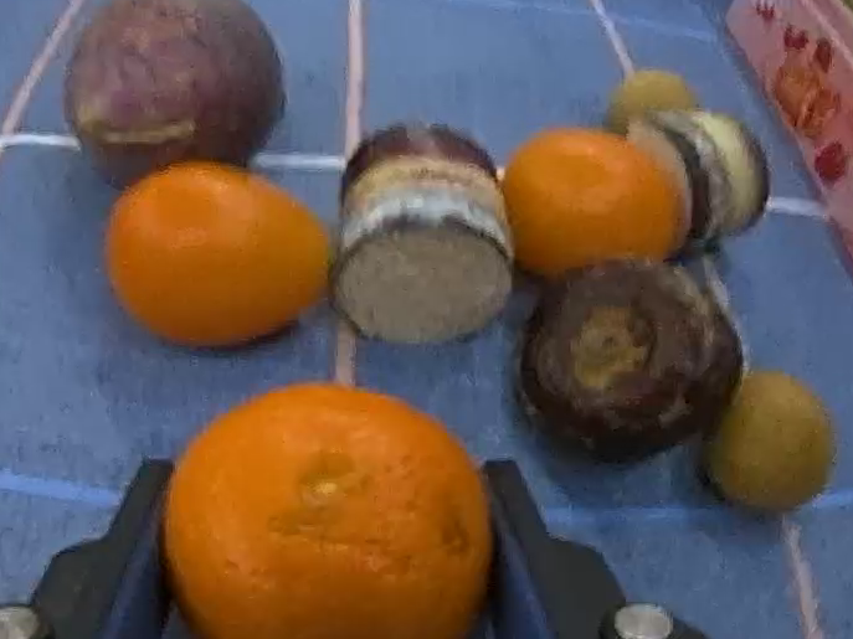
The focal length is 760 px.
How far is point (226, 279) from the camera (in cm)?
12.9
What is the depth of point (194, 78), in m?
0.145
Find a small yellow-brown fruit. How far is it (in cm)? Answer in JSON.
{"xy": [771, 451], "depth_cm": 11.6}
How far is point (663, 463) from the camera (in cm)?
13.6
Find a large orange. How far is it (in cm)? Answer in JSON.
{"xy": [323, 535], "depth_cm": 8.8}
